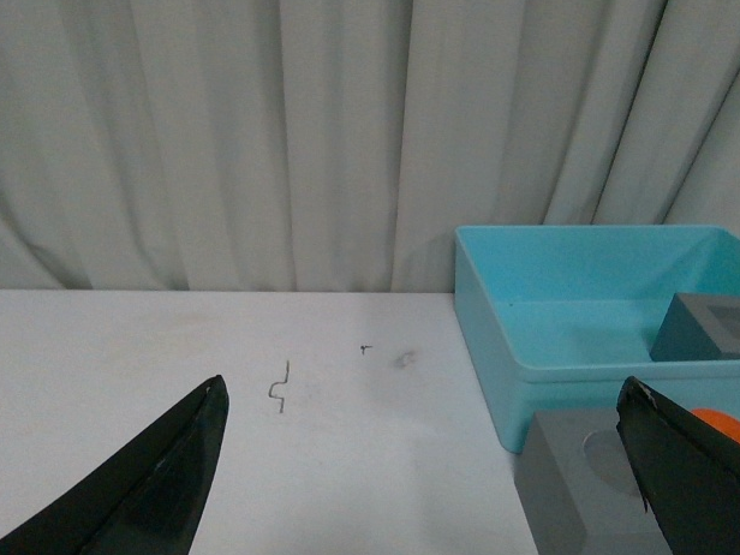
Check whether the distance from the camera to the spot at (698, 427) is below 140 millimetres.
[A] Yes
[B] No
[A] Yes
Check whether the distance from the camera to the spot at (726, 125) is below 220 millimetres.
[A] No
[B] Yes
[A] No
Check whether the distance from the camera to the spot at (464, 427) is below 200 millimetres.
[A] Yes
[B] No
[B] No
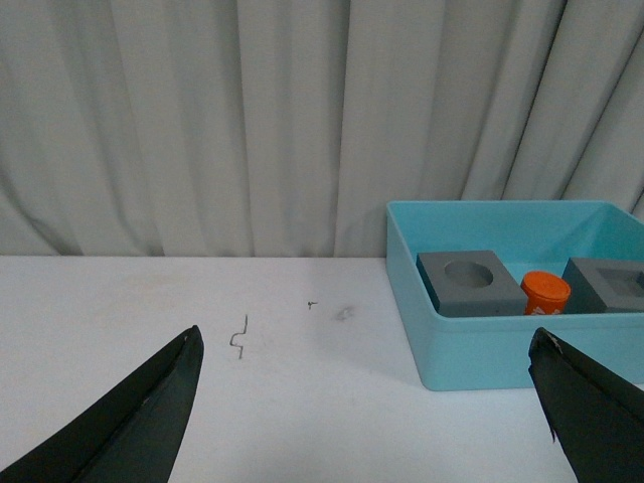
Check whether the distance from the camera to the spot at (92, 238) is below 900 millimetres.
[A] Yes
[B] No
[A] Yes
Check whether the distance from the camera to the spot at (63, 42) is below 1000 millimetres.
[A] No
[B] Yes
[B] Yes
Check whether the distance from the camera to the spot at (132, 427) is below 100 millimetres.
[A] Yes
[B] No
[A] Yes
